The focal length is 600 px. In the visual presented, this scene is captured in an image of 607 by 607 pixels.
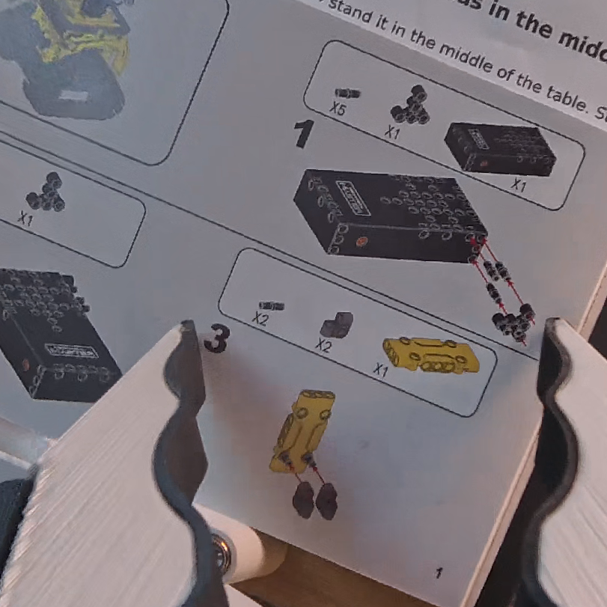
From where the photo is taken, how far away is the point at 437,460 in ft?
0.468

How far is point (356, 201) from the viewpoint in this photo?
0.156 m

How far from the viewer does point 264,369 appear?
0.501 feet

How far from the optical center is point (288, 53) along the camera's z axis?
16.2 cm

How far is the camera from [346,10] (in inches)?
6.54

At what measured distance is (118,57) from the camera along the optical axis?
0.170m

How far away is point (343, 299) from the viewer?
152mm

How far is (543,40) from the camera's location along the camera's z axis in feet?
0.509

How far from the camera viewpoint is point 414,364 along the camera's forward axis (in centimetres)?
14.7
